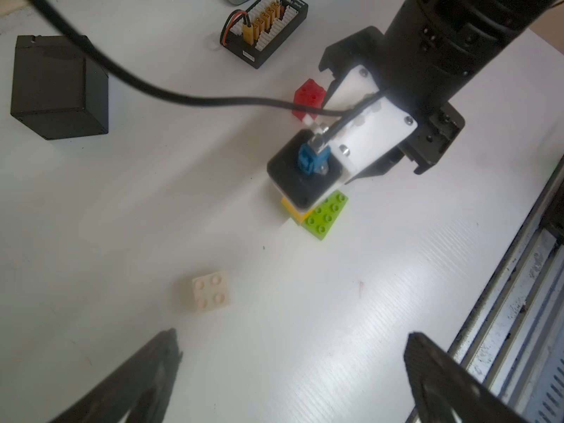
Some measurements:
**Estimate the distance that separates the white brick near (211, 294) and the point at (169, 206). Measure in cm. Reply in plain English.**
They're about 11.8 centimeters apart.

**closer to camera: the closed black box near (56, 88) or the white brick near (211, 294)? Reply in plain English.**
Closer: the white brick

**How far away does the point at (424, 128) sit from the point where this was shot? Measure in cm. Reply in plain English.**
Its depth is about 15.8 centimeters.

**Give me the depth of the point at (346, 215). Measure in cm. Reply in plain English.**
30.0 centimeters.

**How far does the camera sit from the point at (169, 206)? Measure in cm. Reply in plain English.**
Estimated at 28.4 centimeters.

